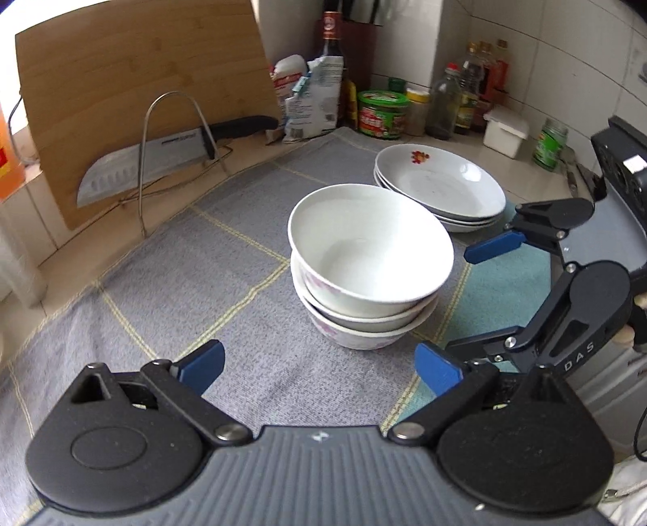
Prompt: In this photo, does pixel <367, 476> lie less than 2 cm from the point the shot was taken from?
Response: No

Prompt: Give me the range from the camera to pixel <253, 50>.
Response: 35.9 cm

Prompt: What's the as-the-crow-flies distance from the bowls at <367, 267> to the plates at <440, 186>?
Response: 23.2 cm

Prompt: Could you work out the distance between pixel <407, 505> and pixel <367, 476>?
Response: 1.0 cm

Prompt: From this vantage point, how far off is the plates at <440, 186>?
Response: 38.9 cm

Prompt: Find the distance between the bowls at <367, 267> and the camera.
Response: 23.6 cm

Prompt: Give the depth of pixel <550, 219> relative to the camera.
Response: 18.3 cm

